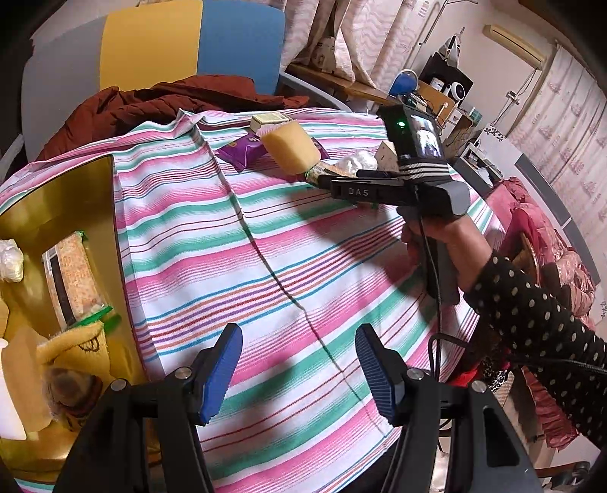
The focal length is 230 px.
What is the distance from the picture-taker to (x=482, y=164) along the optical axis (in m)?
1.85

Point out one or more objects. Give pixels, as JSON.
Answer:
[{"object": "gold tin", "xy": [57, 197]}]

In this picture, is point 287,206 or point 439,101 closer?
point 287,206

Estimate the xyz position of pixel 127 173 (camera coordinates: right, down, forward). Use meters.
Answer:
(-0.230, -0.123, 0.233)

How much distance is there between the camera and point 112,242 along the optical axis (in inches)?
7.07

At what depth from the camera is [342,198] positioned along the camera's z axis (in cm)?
23.1

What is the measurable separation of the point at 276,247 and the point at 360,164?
21.6cm

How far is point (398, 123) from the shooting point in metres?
0.17

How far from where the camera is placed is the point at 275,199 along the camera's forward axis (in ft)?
0.87

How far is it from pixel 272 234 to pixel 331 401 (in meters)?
0.16

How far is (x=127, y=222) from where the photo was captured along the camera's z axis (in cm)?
19.5

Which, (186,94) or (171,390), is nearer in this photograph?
(171,390)

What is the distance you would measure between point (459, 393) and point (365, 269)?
18.5 centimetres

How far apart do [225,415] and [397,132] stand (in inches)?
10.77

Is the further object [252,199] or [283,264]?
[252,199]

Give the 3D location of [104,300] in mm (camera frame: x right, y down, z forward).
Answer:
(-157, 29, 138)

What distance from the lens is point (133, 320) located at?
0.11m

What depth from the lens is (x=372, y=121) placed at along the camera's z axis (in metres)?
0.56
